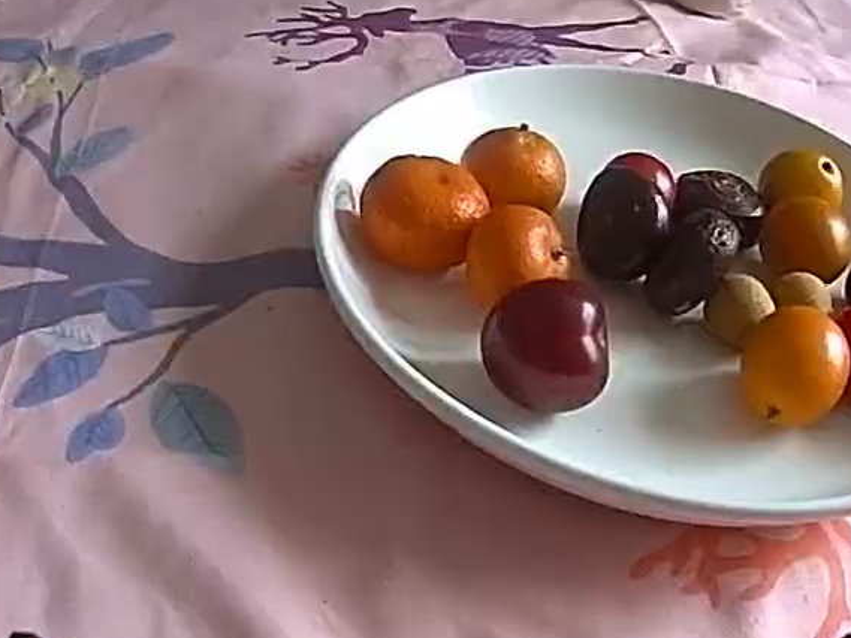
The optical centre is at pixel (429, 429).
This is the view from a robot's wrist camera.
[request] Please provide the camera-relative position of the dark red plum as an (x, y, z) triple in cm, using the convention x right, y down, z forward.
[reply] [3.2, -0.9, 26.4]
